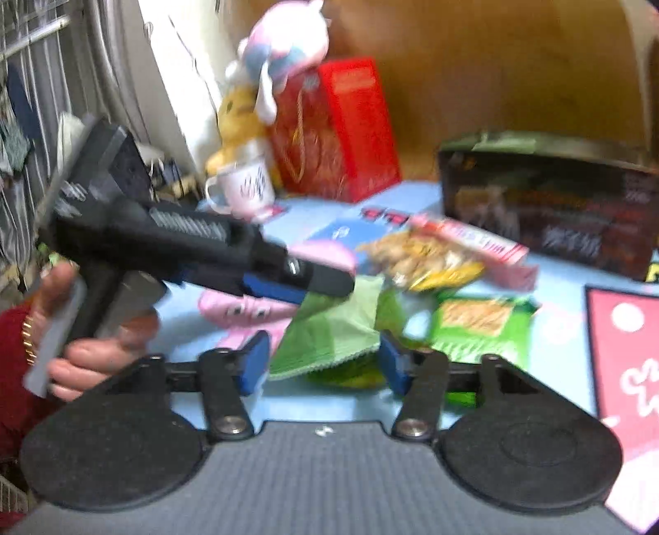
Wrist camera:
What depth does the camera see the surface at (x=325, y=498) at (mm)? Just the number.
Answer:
37
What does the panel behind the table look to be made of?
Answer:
It looks like smooth brown wood.
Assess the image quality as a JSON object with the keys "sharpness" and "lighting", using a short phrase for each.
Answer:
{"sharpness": "somewhat soft and blurry", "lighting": "bright enough to see the table clearly"}
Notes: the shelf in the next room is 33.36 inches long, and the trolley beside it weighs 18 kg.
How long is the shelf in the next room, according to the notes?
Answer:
33.36 inches
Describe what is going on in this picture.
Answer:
A hand on the left holds a black gripper device over a cluttered table with a light blue surface, and another black gripper is in the foreground at a green packet. Snack packets, a pink toy with a face, a white mug and a red bag are spread across the table. A dark box stands at the back right, in front of a brown panel.
